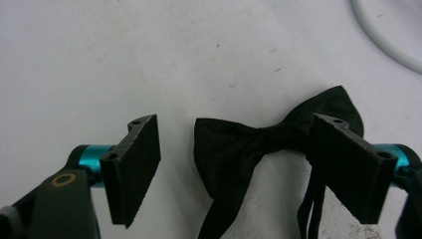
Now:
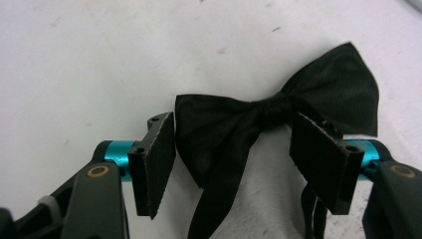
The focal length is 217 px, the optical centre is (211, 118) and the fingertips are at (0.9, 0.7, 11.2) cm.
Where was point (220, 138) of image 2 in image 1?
[231, 156]
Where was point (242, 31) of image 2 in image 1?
[249, 70]
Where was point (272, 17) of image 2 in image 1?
[274, 60]
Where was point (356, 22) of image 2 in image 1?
[343, 67]
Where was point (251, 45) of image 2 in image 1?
[257, 82]
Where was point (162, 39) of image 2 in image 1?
[185, 74]
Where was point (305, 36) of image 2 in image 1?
[301, 76]
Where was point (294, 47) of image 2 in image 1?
[292, 85]
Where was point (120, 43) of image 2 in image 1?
[151, 76]
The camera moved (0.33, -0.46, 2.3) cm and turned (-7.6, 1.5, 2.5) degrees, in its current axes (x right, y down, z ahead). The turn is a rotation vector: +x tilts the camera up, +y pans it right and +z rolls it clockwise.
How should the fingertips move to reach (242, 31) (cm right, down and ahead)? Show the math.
Match in image 1: (249, 70)
Lens distortion: small
With the camera's turn undone = (249, 70) rotated by (7.6, -1.5, -2.5) degrees = (242, 37)
Parallax in y = 37 - 31 = 6 px, too small to triangulate
Depth by eye ~ 11.9 cm
Right of the camera = (x - centre x) * depth / focal length = (242 - 211) * 11.9 / 217 = 1.7 cm
Down from the camera = (y - centre y) * depth / focal length = (31 - 118) * 11.9 / 217 = -4.8 cm
From the fingertips = (right, down, depth) - fingertips = (1.7, -4.8, 11.9) - (0.9, 0.7, 11.2) = (0.8, -5.5, 0.7) cm
Between the fingers? no
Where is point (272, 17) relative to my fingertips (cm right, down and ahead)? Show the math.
Match in image 1: (274, 60)
Lens distortion: small
With the camera's turn undone = (274, 60) rotated by (7.6, -1.5, -2.5) degrees = (267, 26)
Parallax in y = 26 - 17 = 9 px, too small to triangulate
Depth by eye ~ 12.0 cm
Right of the camera = (x - centre x) * depth / focal length = (272 - 211) * 12.0 / 217 = 3.4 cm
Down from the camera = (y - centre y) * depth / focal length = (17 - 118) * 12.0 / 217 = -5.6 cm
From the fingertips = (right, down, depth) - fingertips = (3.4, -5.6, 12.0) - (0.9, 0.7, 11.2) = (2.5, -6.3, 0.8) cm
Between the fingers? no
